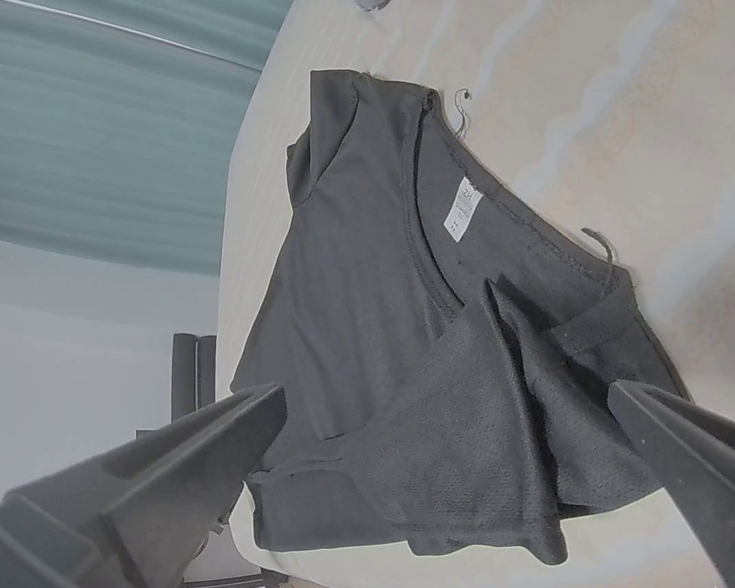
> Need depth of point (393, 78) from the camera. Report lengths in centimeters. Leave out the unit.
26.9
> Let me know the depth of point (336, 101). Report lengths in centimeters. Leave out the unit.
33.5
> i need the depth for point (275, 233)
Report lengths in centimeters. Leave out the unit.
54.8
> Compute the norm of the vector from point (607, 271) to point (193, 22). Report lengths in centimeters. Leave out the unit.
172.4
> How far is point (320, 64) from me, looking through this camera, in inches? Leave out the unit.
18.5
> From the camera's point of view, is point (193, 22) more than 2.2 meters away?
No
